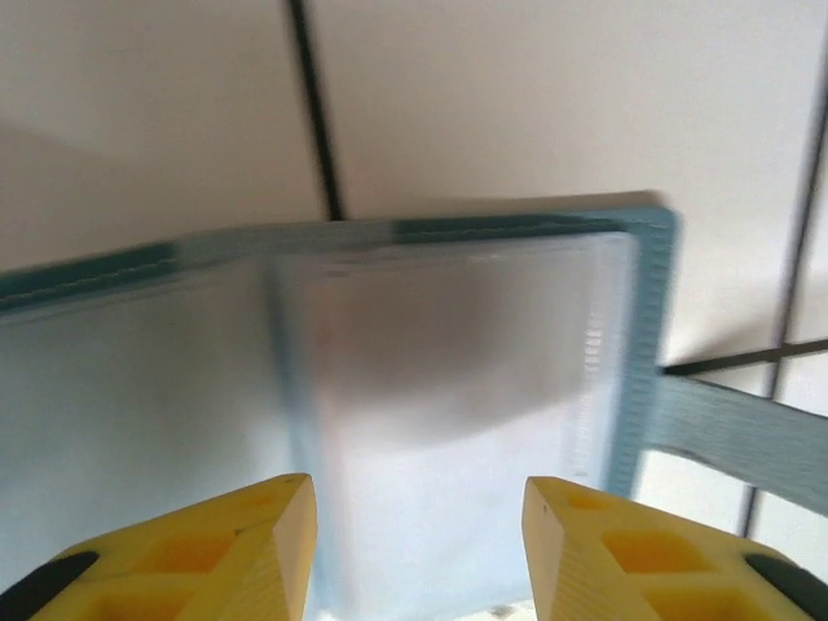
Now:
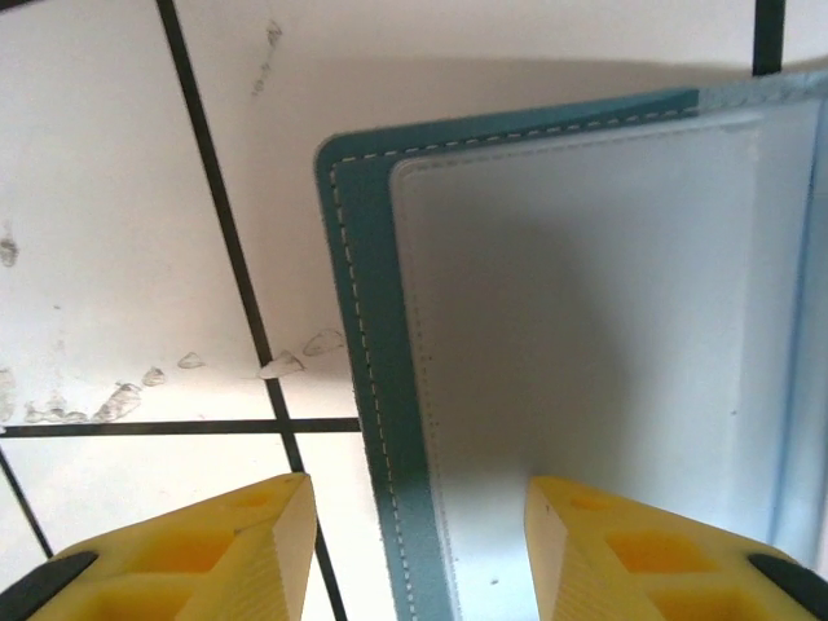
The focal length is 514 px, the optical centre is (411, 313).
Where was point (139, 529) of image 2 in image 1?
on the gripper
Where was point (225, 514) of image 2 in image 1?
on the gripper
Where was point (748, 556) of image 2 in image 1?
on the gripper
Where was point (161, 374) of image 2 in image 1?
out of view
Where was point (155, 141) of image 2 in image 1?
out of view
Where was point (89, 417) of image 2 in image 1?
out of view
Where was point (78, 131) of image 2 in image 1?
out of view
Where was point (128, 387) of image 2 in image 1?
out of view
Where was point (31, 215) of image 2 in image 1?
out of view
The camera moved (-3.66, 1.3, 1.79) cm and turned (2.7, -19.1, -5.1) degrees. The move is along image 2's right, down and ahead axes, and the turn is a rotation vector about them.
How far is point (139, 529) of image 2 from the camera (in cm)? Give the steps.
In image 1: it moves with the camera, so can't triangulate
Estimated depth ≈ 7.0 cm
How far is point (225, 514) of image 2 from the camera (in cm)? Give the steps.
In image 1: it moves with the camera, so can't triangulate
Estimated depth ≈ 7.4 cm
